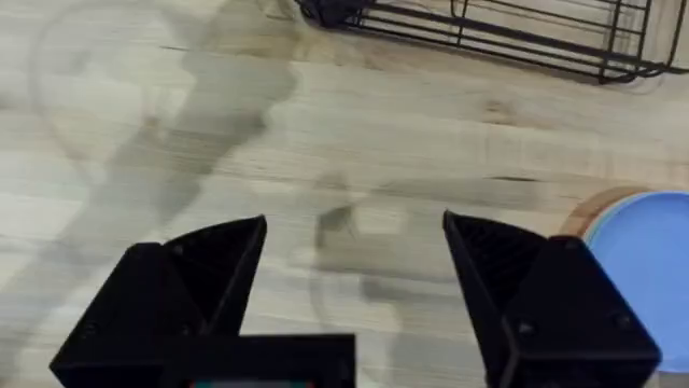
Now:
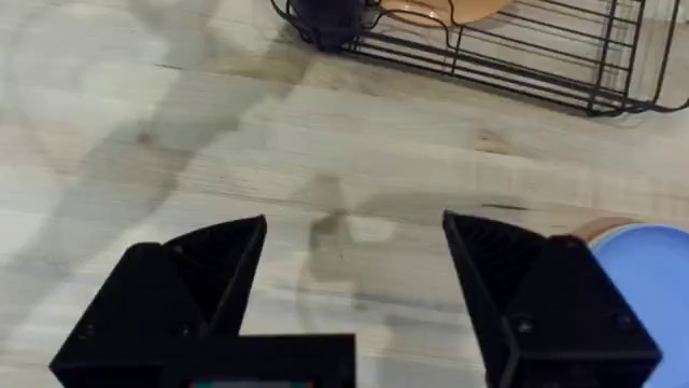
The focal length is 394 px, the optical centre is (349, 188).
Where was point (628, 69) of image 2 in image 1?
[641, 32]
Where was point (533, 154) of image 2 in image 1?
[543, 124]
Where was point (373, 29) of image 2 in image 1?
[376, 1]
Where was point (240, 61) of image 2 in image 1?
[242, 41]
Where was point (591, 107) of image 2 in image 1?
[603, 73]
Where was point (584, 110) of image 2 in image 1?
[595, 77]
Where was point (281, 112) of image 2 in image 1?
[286, 91]
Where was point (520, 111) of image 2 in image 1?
[529, 81]
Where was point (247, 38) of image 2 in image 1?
[248, 16]
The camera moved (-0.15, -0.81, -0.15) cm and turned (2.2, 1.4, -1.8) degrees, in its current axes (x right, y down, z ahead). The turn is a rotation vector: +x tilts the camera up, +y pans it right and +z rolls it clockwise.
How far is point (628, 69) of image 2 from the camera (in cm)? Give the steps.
In image 1: (641, 32)
Lens distortion: small
With the camera's turn undone = (641, 32) rotated by (-2.2, -1.4, 1.8) degrees = (627, 61)
Disparity in y = 61 − 69 = -8 px, too small to triangulate
Estimated depth ≈ 44.3 cm
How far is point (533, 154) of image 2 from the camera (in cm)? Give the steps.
In image 1: (543, 124)
Lens distortion: small
With the camera's turn undone = (543, 124) rotated by (-2.2, -1.4, 1.8) degrees = (532, 146)
Disparity in y = 146 − 154 = -8 px, too small to triangulate
Estimated depth ≈ 43.9 cm
